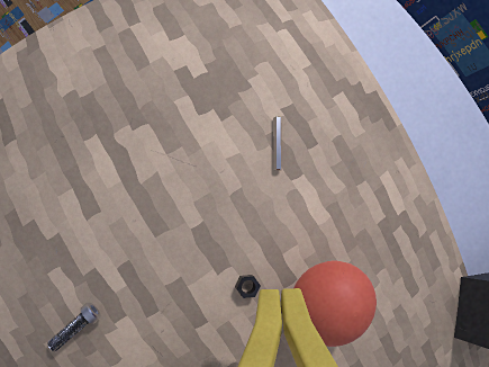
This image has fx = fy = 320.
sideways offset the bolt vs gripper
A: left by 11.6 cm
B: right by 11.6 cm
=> A
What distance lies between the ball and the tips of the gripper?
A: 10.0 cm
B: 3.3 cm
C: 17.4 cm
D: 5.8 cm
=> B
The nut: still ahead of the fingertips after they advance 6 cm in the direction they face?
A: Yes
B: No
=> B
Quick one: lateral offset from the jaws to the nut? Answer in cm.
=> Left by 1.3 cm
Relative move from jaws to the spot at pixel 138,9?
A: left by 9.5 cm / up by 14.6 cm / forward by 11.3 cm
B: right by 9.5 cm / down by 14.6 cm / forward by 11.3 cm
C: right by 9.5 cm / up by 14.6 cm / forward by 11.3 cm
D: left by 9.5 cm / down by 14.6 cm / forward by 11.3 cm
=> A
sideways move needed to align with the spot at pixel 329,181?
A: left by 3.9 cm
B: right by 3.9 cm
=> B
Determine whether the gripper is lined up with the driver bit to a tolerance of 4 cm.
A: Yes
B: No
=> B
